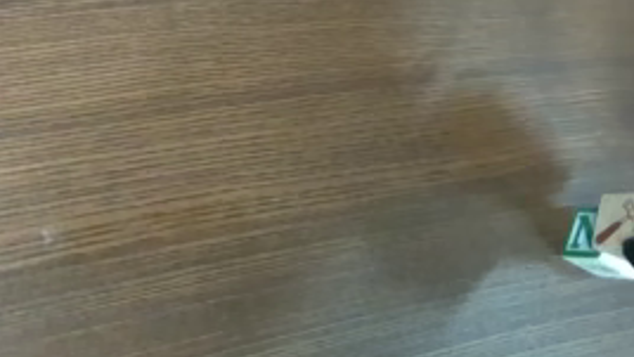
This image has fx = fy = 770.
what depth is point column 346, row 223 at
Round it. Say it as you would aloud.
thirty-seven centimetres
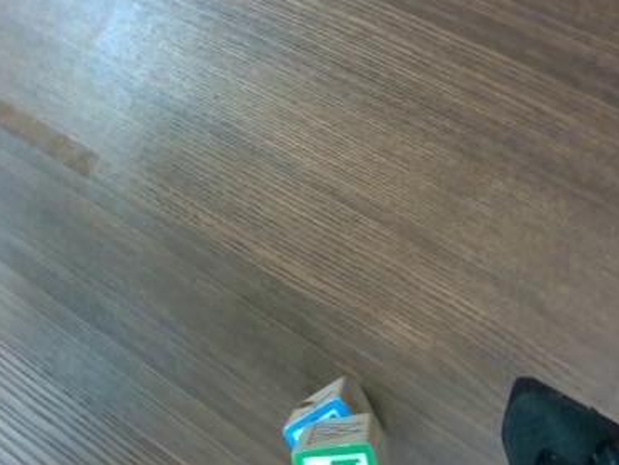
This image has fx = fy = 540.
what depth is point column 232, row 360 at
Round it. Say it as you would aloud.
thirty centimetres
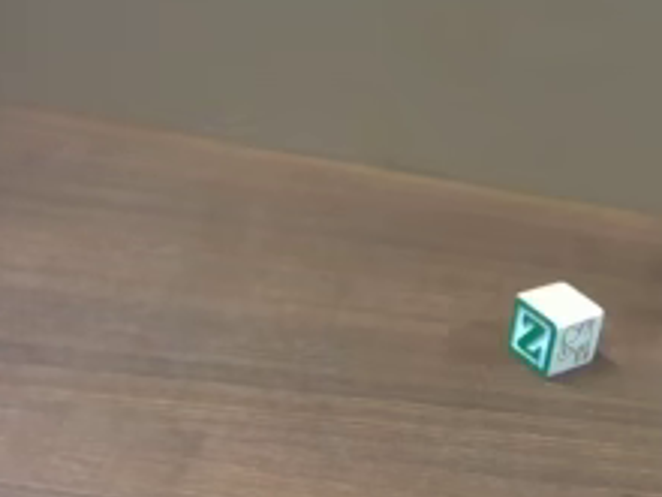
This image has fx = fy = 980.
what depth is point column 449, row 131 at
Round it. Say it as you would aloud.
sixty-one centimetres
